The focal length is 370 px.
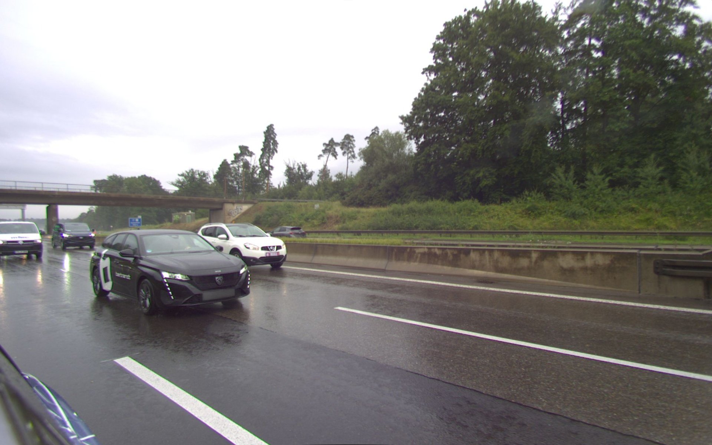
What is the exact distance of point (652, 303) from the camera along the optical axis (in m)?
7.45

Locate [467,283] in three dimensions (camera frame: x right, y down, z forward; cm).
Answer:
(317, 164, 1000)

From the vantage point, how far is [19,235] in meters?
19.3

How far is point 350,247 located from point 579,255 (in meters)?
7.05

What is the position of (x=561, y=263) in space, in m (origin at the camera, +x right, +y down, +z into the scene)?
(4.93, 0.95, 8.65)

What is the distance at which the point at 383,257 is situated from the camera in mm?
12147

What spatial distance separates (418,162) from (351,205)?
13411 mm

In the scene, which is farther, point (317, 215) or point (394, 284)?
point (317, 215)

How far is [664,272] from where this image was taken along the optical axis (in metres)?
7.38

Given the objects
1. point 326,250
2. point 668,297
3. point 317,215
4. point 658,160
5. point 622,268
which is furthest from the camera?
point 317,215

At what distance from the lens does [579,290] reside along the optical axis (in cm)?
828

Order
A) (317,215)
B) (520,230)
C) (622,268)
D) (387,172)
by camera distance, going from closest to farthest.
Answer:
(622,268), (520,230), (317,215), (387,172)

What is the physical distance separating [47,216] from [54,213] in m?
3.11

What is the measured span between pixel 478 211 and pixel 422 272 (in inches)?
1143

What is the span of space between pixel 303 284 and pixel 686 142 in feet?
126

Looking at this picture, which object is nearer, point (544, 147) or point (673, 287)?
point (673, 287)

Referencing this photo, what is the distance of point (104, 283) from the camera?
7739mm

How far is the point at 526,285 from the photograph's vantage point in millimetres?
9046

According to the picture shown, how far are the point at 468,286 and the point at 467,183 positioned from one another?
120 feet

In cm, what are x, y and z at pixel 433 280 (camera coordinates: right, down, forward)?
(240, 165, 1066)

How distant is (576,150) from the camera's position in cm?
4141

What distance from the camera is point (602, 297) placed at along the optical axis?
8.09m
